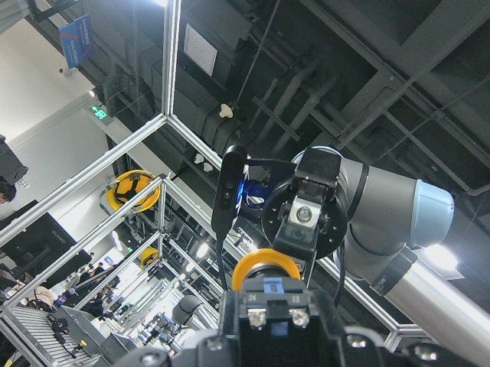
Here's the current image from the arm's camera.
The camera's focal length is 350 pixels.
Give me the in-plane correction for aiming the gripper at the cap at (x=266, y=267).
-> left by 0.2 cm and up by 0.9 cm
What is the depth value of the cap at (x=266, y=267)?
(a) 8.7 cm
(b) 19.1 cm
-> (b)
